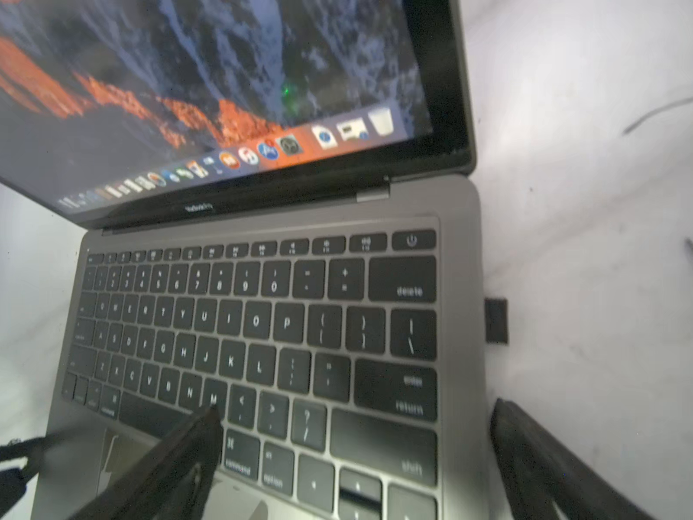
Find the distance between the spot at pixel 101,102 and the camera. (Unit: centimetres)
12.1 centimetres
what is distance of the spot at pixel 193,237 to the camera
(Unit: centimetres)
17.4 centimetres
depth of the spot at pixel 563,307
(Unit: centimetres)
9.2 centimetres
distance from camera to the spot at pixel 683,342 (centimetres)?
7.8 centimetres
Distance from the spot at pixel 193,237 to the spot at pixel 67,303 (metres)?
0.185 metres
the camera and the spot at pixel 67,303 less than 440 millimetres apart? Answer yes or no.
Yes
